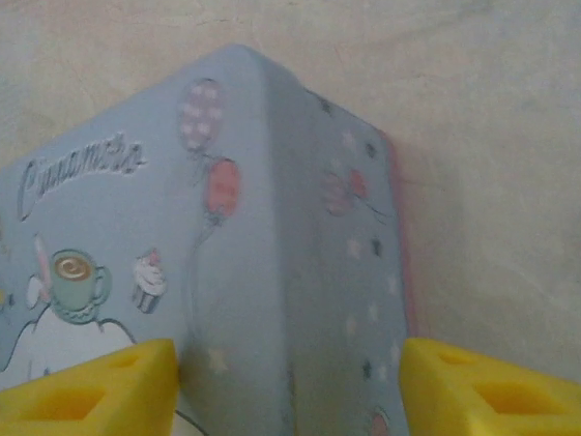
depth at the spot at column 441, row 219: 0.133m.
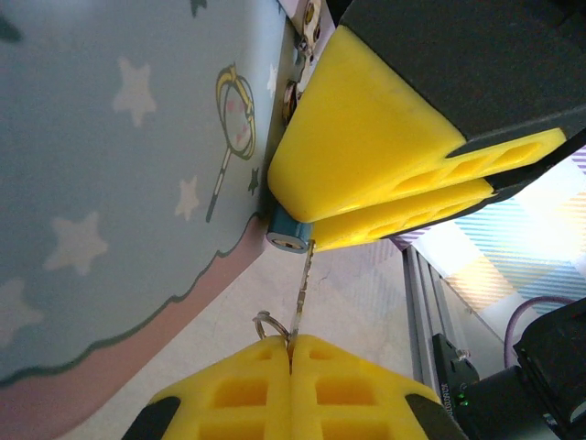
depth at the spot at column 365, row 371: 0.072m.
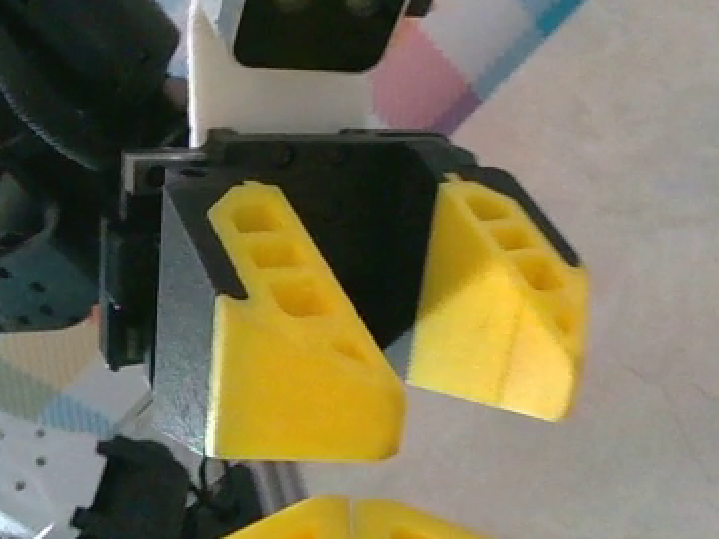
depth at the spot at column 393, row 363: 0.225m.
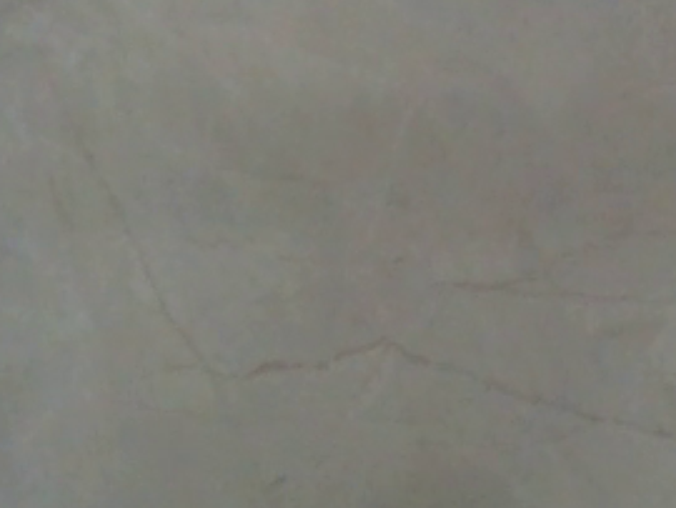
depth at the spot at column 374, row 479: 0.195m.
